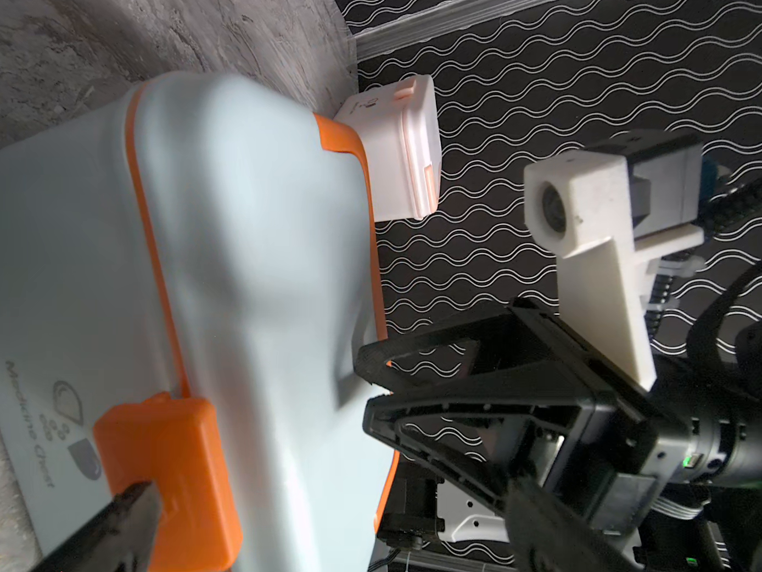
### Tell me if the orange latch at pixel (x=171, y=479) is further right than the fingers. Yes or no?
no

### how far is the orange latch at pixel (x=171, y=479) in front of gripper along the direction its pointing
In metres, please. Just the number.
0.009

